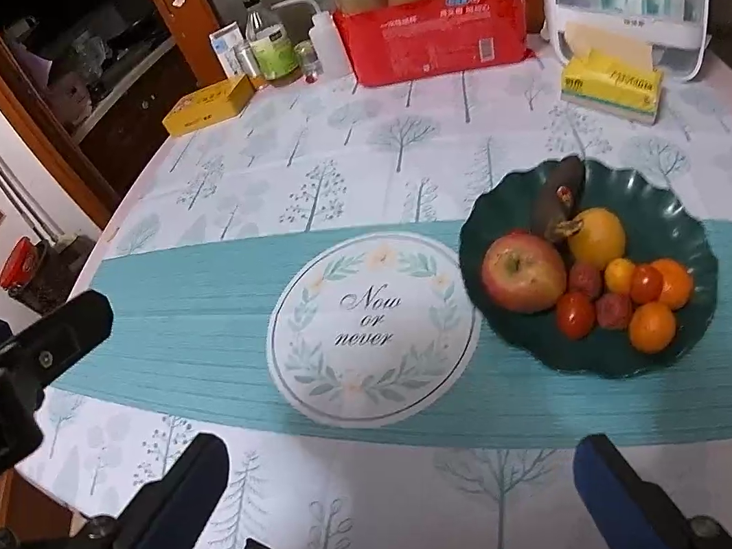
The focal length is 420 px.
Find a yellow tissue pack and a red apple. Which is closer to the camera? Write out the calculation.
Yellow tissue pack: at (603, 82), depth ≈ 43.6 cm
Red apple: at (522, 266), depth ≈ 30.6 cm
Compare the depths: 30.6 < 43.6
Closer to the camera: red apple
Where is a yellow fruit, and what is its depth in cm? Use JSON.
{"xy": [603, 241], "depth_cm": 31.2}
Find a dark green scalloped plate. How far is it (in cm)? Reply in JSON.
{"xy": [660, 228], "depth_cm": 34.8}
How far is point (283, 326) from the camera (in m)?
0.402
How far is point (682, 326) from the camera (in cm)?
28.6
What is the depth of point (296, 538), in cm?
29.2
